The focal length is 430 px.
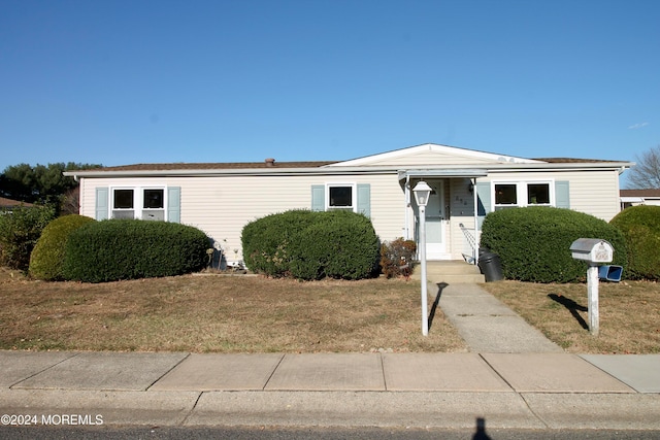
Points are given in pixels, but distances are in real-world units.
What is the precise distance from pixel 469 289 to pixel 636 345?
397 cm

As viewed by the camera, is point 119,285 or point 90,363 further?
point 119,285

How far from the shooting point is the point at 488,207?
41.3ft

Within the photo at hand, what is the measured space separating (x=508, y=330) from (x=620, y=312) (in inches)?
92.8

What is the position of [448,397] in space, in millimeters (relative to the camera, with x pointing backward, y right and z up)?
(-4320, 1191, -1788)

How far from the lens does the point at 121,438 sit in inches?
145

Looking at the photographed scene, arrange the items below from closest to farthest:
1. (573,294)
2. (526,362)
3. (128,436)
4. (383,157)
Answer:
1. (128,436)
2. (526,362)
3. (573,294)
4. (383,157)

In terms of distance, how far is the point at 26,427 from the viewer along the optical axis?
3.92 m

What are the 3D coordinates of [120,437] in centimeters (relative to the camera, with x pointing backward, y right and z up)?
(-369, -181, -188)

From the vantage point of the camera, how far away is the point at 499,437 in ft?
11.9

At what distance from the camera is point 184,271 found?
1153 centimetres

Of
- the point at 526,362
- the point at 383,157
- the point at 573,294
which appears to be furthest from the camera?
the point at 383,157

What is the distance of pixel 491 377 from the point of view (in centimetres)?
482

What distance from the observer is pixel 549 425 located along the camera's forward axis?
3809mm

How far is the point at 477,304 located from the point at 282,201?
6944 mm

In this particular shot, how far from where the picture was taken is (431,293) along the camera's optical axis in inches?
361

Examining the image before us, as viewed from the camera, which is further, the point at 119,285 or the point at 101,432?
the point at 119,285

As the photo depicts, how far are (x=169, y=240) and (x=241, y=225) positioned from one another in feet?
8.42

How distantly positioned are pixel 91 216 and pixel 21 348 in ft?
27.2

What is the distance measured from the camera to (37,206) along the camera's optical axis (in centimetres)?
1239

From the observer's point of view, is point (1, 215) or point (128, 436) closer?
point (128, 436)

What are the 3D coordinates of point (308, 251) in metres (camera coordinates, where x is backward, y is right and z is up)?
(-10.28, -0.51, -0.77)

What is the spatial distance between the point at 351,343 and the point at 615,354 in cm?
345
